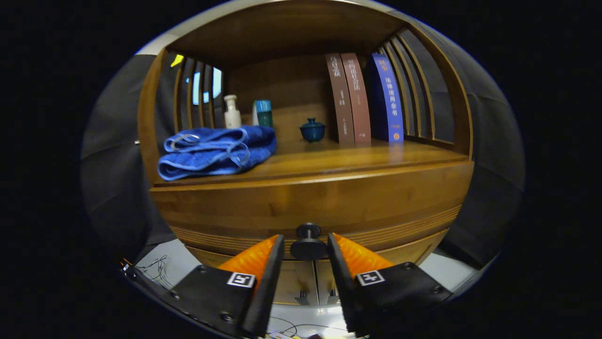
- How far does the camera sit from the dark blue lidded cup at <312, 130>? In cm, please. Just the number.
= 35.8
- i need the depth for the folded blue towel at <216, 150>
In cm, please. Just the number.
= 17.2
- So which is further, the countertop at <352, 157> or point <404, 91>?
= point <404, 91>
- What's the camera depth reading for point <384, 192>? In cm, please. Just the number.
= 14.0
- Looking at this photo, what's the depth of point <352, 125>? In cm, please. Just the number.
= 31.1
